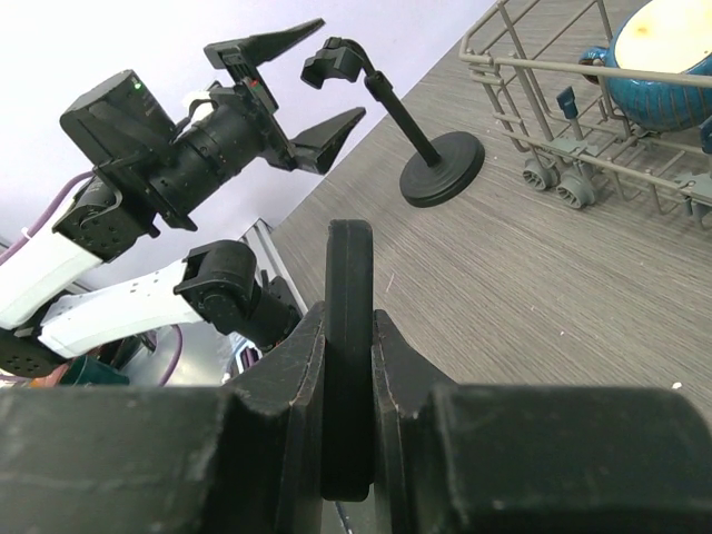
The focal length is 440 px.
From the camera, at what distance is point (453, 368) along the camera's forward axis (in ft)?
1.228

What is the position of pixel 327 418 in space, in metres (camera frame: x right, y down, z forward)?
(-0.007, 0.036, 0.102)

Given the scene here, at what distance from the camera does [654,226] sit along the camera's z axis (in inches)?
13.13

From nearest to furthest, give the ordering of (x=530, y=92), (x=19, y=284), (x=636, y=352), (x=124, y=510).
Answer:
(x=124, y=510) → (x=636, y=352) → (x=530, y=92) → (x=19, y=284)

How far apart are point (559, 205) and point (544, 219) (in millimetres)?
19

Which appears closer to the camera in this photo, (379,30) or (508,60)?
(508,60)

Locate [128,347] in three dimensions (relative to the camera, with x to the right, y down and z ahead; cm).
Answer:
(-43.8, 15.5, 82.6)

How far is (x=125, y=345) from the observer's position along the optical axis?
2.710ft

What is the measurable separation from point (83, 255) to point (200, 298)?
115 mm

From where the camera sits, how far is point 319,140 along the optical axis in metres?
0.413

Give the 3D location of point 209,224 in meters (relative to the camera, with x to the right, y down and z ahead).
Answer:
(-0.267, -0.076, 0.786)

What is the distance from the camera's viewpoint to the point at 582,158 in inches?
12.37

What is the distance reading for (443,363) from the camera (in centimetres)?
38.4

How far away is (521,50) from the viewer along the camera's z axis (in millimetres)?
387

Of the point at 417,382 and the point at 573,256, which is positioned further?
the point at 573,256

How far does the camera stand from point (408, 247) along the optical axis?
50.2 cm

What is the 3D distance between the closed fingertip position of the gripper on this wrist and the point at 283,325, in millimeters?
388

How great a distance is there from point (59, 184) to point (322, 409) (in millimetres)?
743

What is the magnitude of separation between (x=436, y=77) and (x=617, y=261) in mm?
473

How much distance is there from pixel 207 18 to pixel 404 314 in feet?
1.725

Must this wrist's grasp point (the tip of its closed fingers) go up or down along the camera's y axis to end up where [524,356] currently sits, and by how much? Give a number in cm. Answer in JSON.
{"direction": "down", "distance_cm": 5.3}

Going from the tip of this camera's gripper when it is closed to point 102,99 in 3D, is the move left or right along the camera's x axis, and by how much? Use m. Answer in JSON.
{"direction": "left", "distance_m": 0.185}

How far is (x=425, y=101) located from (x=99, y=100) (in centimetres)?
48.1

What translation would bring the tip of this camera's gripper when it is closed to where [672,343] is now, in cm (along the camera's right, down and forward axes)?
(20.9, 3.2, 13.3)

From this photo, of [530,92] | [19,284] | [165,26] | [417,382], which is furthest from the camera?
[165,26]

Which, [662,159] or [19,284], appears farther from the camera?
[19,284]

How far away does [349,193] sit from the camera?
25.95 inches
